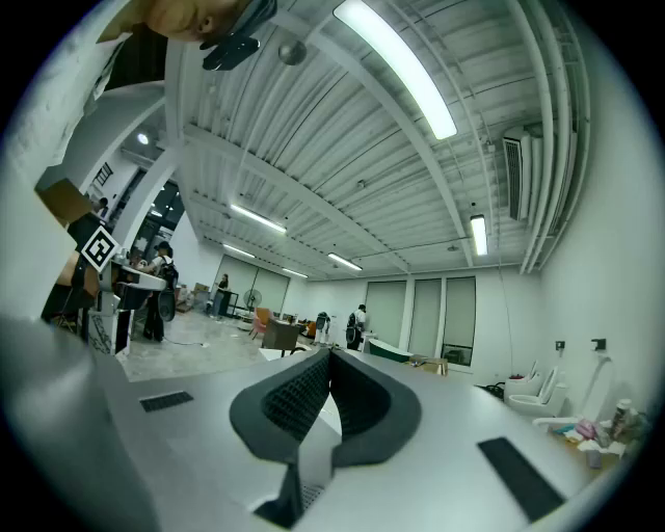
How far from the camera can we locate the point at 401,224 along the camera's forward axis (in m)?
2.71

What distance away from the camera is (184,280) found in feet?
16.29

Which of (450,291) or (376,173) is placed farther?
(450,291)

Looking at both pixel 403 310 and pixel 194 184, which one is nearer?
pixel 194 184

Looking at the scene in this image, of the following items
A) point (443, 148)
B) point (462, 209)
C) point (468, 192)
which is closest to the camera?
point (443, 148)

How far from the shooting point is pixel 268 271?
6.38m

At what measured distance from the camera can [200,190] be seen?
266.4 centimetres

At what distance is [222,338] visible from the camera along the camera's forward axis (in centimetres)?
311.7

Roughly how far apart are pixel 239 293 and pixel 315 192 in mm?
5386

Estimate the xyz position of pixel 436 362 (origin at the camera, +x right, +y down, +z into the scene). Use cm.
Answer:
(182.5, 157.4, 215.4)

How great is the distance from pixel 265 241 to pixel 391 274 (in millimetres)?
4275

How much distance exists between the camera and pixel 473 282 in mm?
3082

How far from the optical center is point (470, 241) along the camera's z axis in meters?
2.44

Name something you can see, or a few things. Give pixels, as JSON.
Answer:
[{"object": "ceiling light", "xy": [400, 68]}]

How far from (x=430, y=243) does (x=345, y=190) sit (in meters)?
1.92

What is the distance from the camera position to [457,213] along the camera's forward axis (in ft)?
5.75

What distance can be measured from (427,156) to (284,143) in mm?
1667

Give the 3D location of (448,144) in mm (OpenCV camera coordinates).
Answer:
(1233, -1310, 1144)
